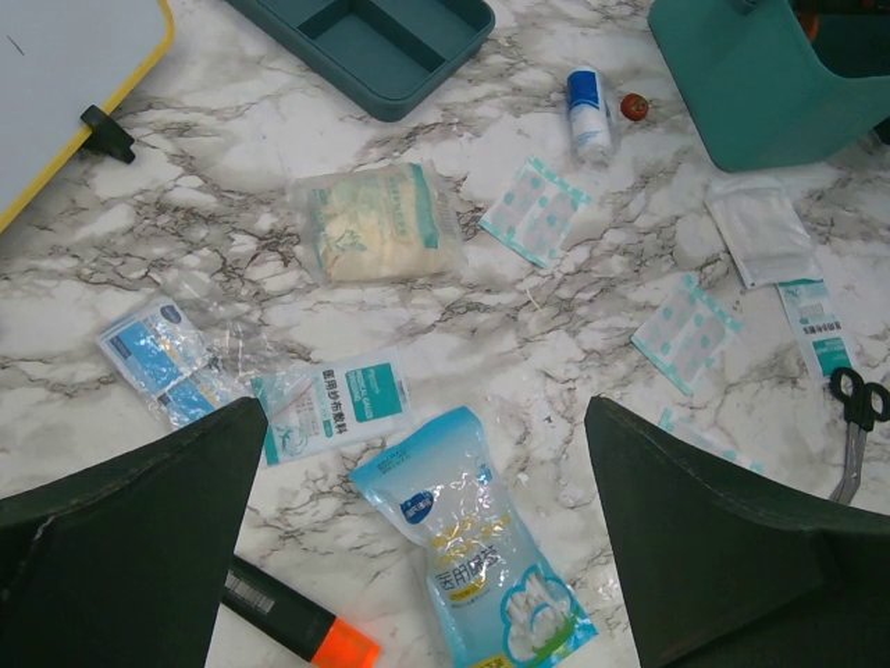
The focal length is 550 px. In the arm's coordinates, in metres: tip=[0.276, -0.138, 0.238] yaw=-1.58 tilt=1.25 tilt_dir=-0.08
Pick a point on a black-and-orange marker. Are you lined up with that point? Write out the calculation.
Black-and-orange marker: at (282, 613)
Going straight down, the gripper lands at: (364, 490)
Offset right in the picture ≈ -0.041 m
Offset up in the picture ≈ -0.069 m
Picture right, in the arm's axes = (cos(yaw), sin(yaw)) = (cos(-1.58), sin(-1.58)) = (-0.009, -1.000)
Picture up, in the arm's axes = (-sin(yaw), cos(yaw)) = (1.000, -0.009)
Move = offset right × picture right + offset up × picture up = -0.041 × (-0.009, -1.000) + (-0.069) × (1.000, -0.009) = (-0.069, 0.042) m
Goal = tip + move = (0.276, -0.138) + (-0.069, 0.042) = (0.207, -0.096) m
Length of the move = √((-0.069)² + 0.042²) = 0.081 m
Lined up (within 0.02 m)? 0.081 ≥ 0.02, so no
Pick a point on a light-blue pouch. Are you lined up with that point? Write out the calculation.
Light-blue pouch: at (508, 613)
Going straight down, the gripper lands at: (364, 490)
Offset right in the picture ≈ 0.091 m
Offset up in the picture ≈ -0.071 m
Picture right, in the arm's axes = (cos(yaw), sin(yaw)) = (cos(-1.58), sin(-1.58)) = (-0.009, -1.000)
Picture up, in the arm's axes = (-sin(yaw), cos(yaw)) = (1.000, -0.009)
Move = offset right × picture right + offset up × picture up = 0.091 × (-0.009, -1.000) + (-0.071) × (1.000, -0.009) = (-0.072, -0.090) m
Goal = tip + move = (0.276, -0.138) + (-0.072, -0.090) = (0.204, -0.228) m
Length of the move = √((-0.072)² + (-0.090)²) = 0.115 m
Lined up (within 0.02 m)? 0.115 ≥ 0.02, so no
